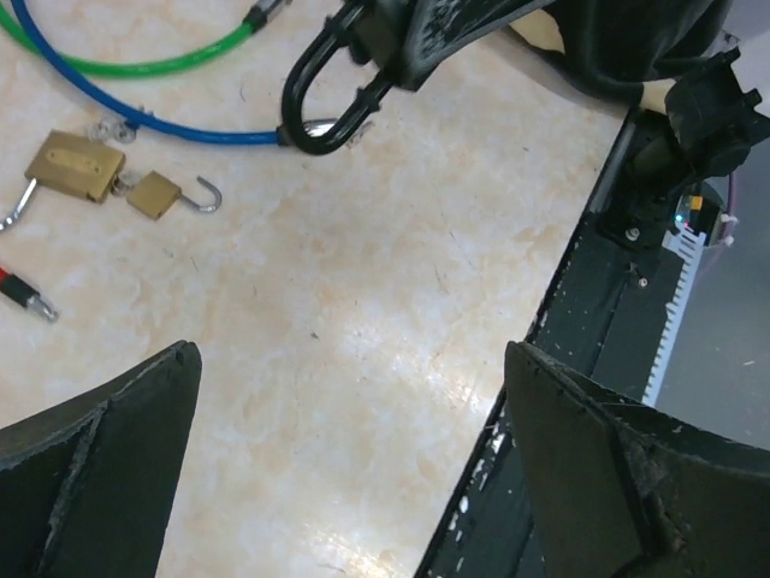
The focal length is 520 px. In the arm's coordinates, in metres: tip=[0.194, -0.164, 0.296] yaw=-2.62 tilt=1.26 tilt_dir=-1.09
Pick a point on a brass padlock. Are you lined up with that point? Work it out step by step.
Brass padlock: at (76, 165)
Spot straight below the gripper: (306, 450)
Error right in the picture ~ -0.208 m
Error up in the picture ~ 0.229 m
Picture right, in the arm's axes = (cos(yaw), sin(yaw)) = (cos(-2.62), sin(-2.62)) = (-0.867, -0.498)
Picture up, in the arm's axes = (-sin(yaw), cos(yaw)) = (0.498, -0.867)
Move = error right * picture right + error up * picture up = -0.208 * (-0.867, -0.498) + 0.229 * (0.498, -0.867) = (0.294, -0.095) m
Goal = tip + move = (0.194, -0.164) + (0.294, -0.095) = (0.488, -0.259) m
Distance to move = sqrt(0.294**2 + (-0.095)**2) = 0.309 m
Lined up (within 0.02 m)? 0.309 >= 0.02, so no
